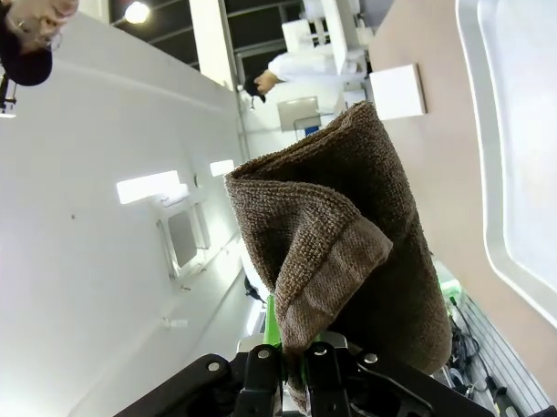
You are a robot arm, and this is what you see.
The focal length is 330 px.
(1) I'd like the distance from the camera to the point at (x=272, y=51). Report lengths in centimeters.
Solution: 565.4 centimeters.
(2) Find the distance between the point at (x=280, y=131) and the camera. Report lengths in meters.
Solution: Maybe 5.731 meters.
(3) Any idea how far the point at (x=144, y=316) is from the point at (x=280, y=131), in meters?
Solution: 4.130 meters or so.
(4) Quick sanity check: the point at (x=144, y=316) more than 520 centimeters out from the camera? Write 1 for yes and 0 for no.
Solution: 0
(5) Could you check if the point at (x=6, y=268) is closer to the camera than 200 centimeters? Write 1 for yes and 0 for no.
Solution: 1
